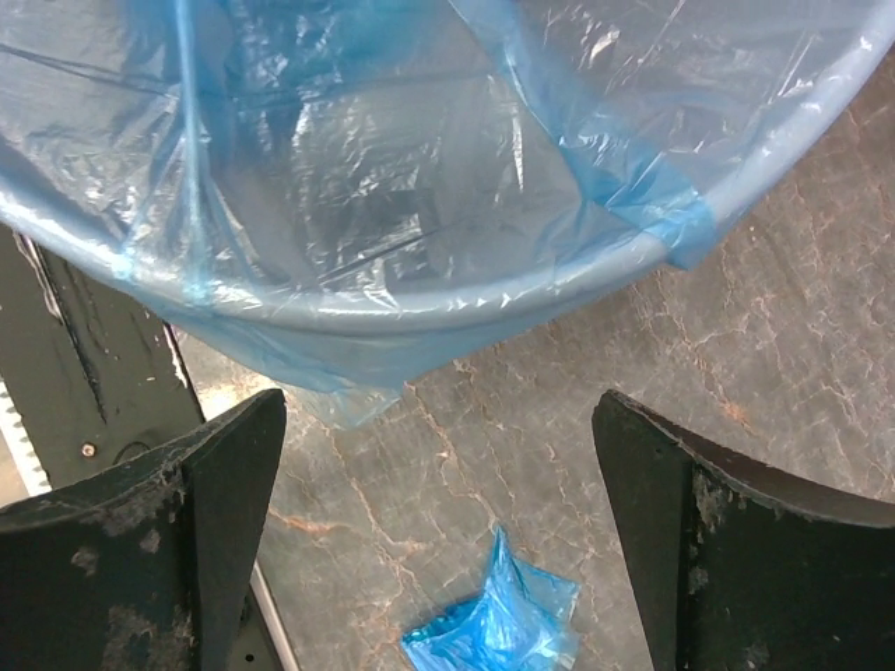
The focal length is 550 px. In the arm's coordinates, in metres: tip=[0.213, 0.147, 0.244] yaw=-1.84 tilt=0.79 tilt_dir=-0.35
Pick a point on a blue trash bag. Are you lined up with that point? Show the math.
Blue trash bag: pixel (513, 628)
Going straight down, the gripper lands at: (413, 328)
Gap right in the picture ≈ 0.067 m
Gap up in the picture ≈ -0.216 m
Picture right, in the arm's axes = (cos(yaw), sin(yaw)) = (cos(-1.84), sin(-1.84)) = (-0.266, -0.964)
Picture up, in the arm's axes = (-sin(yaw), cos(yaw)) = (0.964, -0.266)
Move = gap right × picture right + gap up × picture up = 0.067 × (-0.266, -0.964) + (-0.216) × (0.964, -0.266) = (-0.226, -0.007) m
Target = tip + move = (0.213, 0.147) + (-0.226, -0.007) = (-0.013, 0.140) m
Length of the move = √((-0.226)² + (-0.007)²) = 0.226 m
Lined up (within 0.02 m)? 0.226 ≥ 0.02, so no
